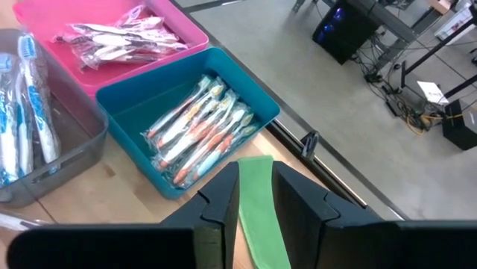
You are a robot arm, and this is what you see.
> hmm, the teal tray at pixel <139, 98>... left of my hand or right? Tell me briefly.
Left for the teal tray.
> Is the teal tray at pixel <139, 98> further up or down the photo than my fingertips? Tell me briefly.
The teal tray at pixel <139, 98> is further up in the photo.
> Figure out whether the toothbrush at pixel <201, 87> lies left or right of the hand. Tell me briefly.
The answer is left.
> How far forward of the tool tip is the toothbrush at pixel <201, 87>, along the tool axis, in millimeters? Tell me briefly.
Estimated 379 mm.
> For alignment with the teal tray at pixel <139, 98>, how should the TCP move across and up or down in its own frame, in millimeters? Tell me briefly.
Go 176 mm to the left and 34 mm down.
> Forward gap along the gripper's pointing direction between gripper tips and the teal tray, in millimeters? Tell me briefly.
About 305 mm.
